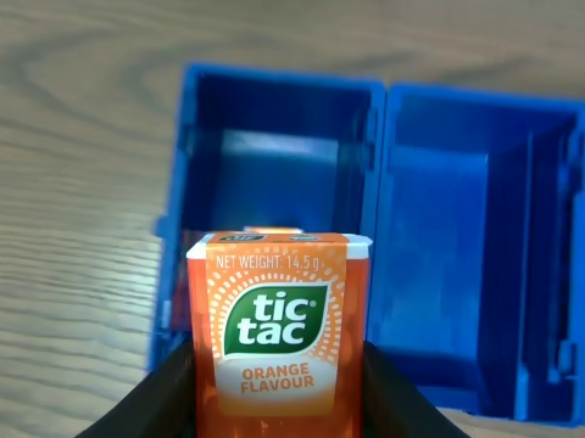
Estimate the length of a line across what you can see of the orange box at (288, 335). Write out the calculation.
Real size: about 3.5 cm
Edges: (193, 335), (363, 335)
Apparent size = 363 - 193 = 170 px
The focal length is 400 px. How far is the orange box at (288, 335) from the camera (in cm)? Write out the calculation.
Depth = focal length * real size / apparent size = 400 * 3.5 / 170 = 8.2 cm
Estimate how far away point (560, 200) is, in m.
0.194
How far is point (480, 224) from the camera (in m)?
0.258
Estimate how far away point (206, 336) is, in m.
0.080
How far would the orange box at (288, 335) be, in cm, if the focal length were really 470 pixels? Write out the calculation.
Depth = focal length * real size / apparent size = 470 * 3.5 / 170 = 9.7 cm
